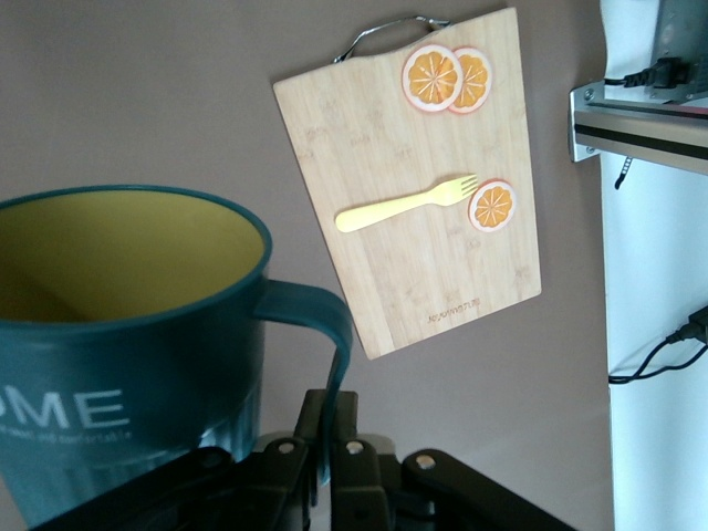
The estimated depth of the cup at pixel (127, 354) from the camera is 88 mm.
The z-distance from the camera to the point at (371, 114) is 407 mm.
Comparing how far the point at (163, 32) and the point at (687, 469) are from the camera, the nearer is the point at (163, 32).
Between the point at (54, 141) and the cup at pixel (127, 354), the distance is 380 mm.
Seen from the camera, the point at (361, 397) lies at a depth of 576 mm.
